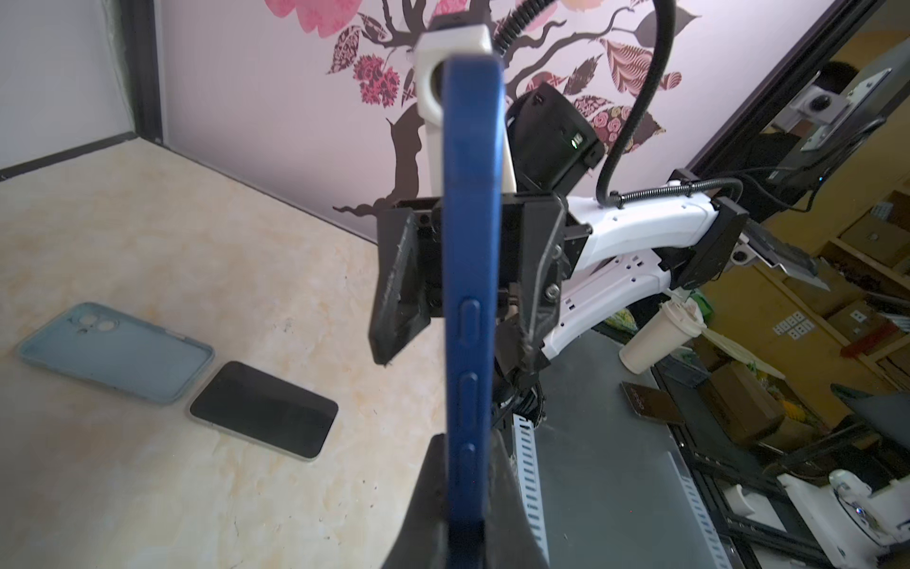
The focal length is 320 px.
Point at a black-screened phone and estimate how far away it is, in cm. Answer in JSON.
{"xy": [262, 410], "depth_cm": 37.8}
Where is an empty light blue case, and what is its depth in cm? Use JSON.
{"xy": [114, 349], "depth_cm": 35.7}
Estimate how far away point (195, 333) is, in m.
0.41
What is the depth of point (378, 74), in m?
0.60
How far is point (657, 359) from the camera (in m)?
0.79
